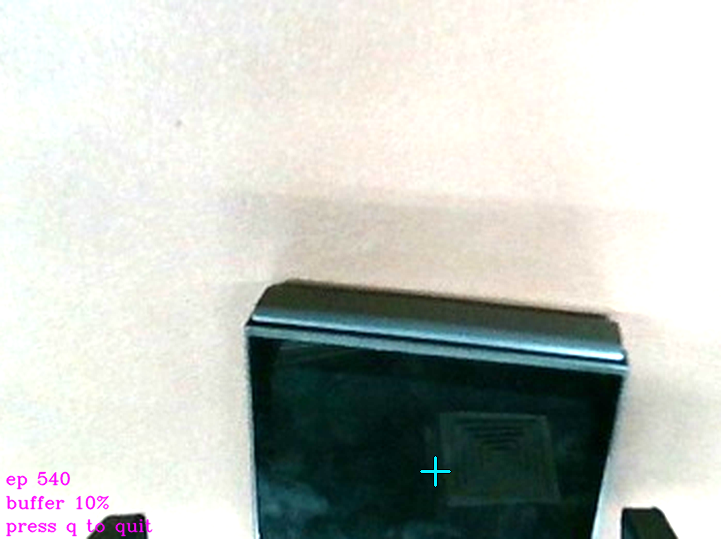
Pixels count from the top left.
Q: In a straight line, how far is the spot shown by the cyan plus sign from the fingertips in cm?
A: 1.8 cm
